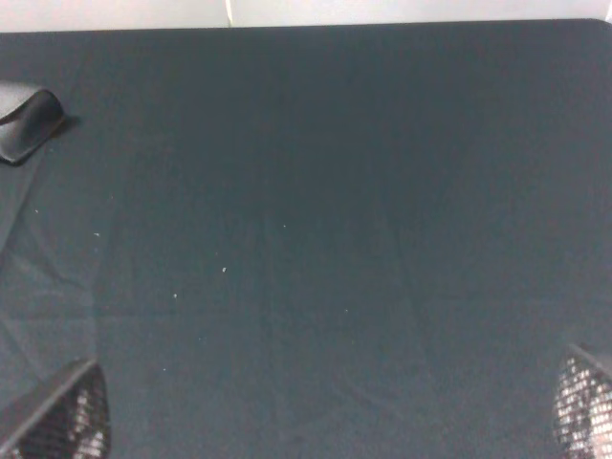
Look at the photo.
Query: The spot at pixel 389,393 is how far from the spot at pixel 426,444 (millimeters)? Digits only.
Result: 37
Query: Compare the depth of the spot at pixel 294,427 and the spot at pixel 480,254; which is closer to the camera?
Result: spot at pixel 294,427
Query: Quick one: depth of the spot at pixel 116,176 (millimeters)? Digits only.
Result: 504
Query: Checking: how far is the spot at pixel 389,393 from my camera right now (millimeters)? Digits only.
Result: 374
